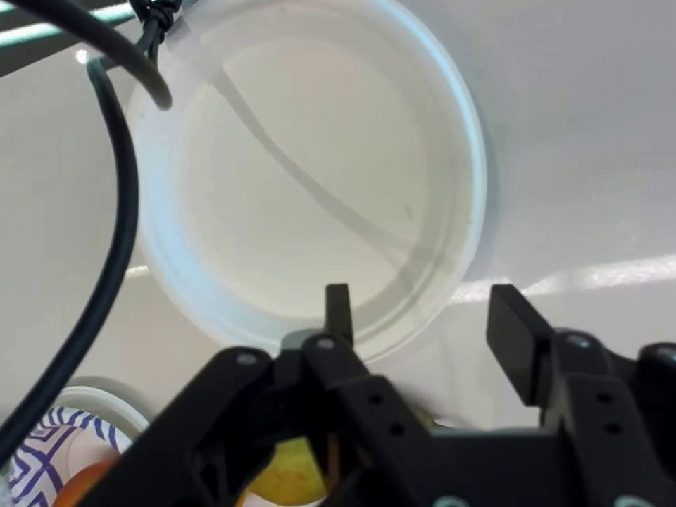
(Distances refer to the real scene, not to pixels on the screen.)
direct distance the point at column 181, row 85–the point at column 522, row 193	21.6 cm.
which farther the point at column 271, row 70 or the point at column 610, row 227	The point at column 271, row 70.
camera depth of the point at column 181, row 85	32.5 cm.
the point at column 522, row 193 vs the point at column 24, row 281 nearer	The point at column 522, row 193.
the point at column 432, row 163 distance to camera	28.2 cm.
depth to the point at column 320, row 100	29.7 cm.
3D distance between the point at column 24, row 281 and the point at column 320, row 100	29.7 cm.
